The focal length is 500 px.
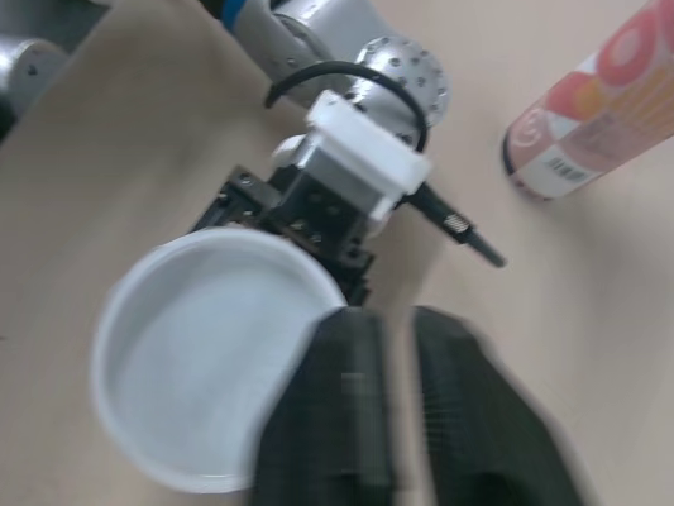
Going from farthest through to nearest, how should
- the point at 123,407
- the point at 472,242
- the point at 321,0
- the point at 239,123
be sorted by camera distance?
the point at 239,123 → the point at 321,0 → the point at 472,242 → the point at 123,407

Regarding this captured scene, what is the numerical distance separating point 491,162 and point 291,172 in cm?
19.3

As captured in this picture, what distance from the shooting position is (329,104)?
0.170m

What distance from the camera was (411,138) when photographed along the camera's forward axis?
0.250 meters

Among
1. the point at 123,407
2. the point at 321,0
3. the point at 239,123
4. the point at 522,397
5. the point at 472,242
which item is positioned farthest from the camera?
the point at 239,123

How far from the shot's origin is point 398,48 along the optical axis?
25.2cm

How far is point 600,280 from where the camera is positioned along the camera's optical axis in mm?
347

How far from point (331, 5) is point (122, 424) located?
0.216m

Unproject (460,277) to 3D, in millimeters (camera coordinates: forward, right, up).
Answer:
(319, 80, -16)

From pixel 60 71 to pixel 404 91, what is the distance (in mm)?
208

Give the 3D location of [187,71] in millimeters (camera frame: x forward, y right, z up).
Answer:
(312, -92, 112)

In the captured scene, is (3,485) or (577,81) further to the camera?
(577,81)

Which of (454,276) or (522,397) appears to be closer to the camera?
(522,397)

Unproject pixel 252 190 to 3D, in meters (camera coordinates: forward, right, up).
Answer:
(0.212, -0.036, 0.026)

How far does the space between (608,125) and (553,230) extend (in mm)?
95

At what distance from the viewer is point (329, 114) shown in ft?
0.555

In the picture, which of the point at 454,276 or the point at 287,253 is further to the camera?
the point at 454,276

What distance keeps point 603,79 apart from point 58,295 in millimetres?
311

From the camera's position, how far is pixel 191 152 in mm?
297

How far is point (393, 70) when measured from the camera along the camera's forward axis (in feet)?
0.802

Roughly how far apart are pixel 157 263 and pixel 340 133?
7.7cm

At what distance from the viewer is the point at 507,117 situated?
367 millimetres

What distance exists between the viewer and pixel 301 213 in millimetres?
207
